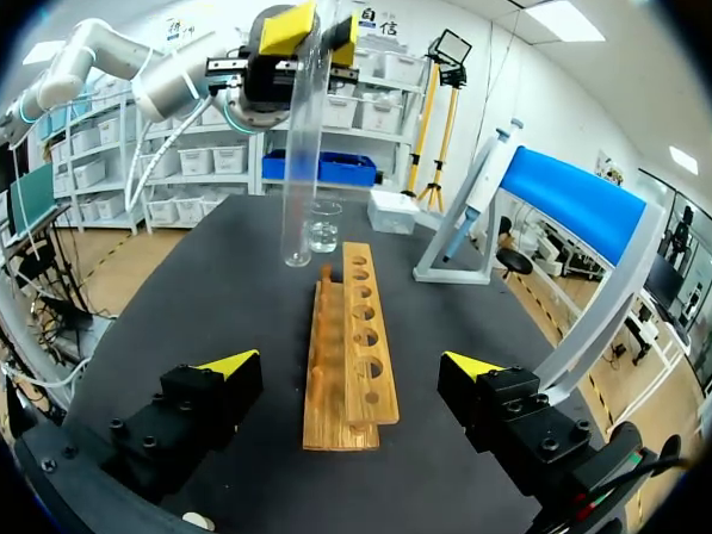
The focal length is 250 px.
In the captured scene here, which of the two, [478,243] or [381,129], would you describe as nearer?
[381,129]

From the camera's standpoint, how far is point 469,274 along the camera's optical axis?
1.489 feet

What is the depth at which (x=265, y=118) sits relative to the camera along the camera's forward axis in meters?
0.250

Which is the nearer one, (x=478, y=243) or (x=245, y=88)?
(x=245, y=88)

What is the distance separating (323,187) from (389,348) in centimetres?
198.7

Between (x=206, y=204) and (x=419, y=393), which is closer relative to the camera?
(x=419, y=393)

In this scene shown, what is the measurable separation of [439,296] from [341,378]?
9.33 inches

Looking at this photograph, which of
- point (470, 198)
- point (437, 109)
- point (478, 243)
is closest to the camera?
point (470, 198)

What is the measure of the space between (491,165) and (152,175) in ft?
8.005

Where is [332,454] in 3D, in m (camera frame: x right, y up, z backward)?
(-0.021, -0.169, -0.180)

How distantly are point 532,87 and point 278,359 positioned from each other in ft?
11.061

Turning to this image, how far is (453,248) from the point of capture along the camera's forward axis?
339 mm

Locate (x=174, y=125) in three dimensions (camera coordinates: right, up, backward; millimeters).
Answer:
(-1473, 1155, -1409)

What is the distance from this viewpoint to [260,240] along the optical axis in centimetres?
48.8

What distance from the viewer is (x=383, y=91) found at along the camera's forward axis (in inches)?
66.01

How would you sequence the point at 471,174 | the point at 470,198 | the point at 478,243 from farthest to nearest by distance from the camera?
the point at 478,243 → the point at 471,174 → the point at 470,198

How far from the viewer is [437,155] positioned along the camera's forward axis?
220.0cm

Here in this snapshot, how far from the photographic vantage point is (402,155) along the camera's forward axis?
2.153 metres

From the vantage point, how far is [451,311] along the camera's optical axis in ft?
1.235

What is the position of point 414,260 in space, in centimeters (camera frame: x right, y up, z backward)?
(11.8, 1.3, -50.0)

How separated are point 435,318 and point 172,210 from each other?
90.59 inches

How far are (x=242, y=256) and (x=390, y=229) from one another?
0.341 meters

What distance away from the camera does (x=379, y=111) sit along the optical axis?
1.534m
